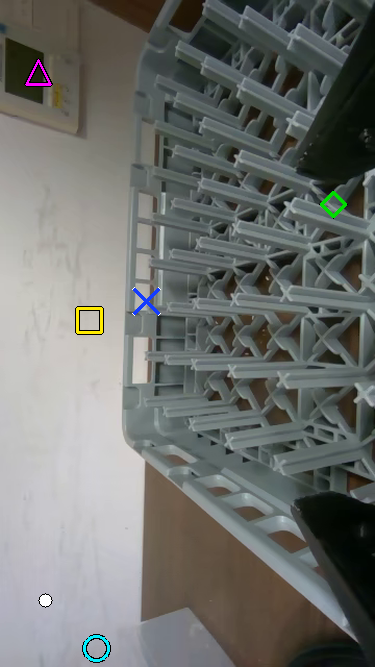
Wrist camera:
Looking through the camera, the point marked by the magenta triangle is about 504 mm away.
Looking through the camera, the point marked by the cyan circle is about 595 mm away.
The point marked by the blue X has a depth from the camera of 443 mm.
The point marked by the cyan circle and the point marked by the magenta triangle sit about 958 mm from each other.
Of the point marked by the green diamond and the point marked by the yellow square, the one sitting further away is the point marked by the yellow square.
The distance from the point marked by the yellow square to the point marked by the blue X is 159 mm.
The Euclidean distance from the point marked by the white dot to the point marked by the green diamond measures 693 mm.
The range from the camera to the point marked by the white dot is 544 mm.
